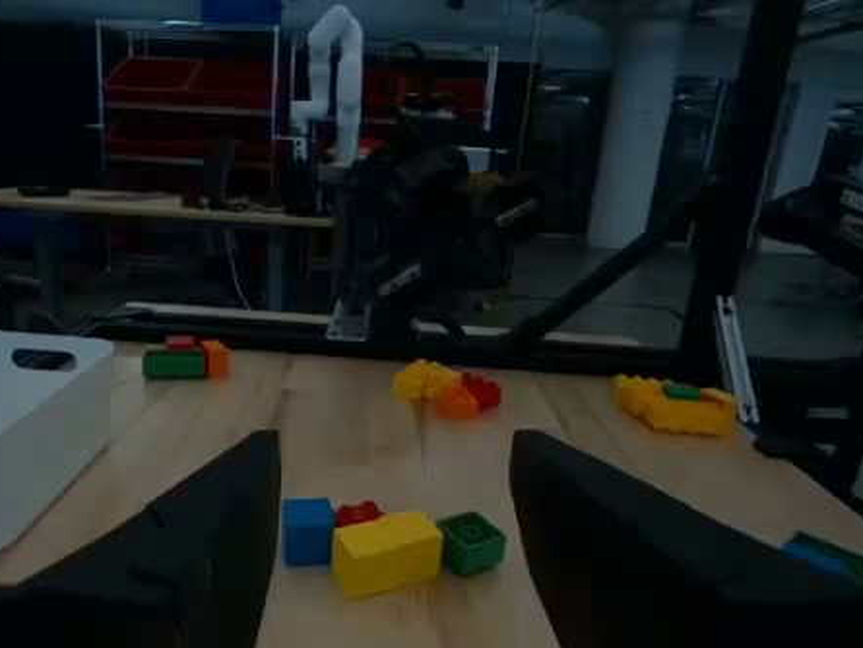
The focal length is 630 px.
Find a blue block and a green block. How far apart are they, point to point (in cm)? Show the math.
Blue block: at (307, 513), depth ~ 39.0 cm
Green block: at (474, 542), depth ~ 38.4 cm
Offset in the image plane ~ 10.4 cm
Depth offset = 39.0 - 38.4 = 0.6 cm
Distance = sqrt(offset in the image plane**2 + depth offset**2) = sqrt(10.4**2 + 0.6**2) = 10.4 cm
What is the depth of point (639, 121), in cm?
406.2
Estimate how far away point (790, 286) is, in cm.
433.8
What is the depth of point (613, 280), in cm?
72.9
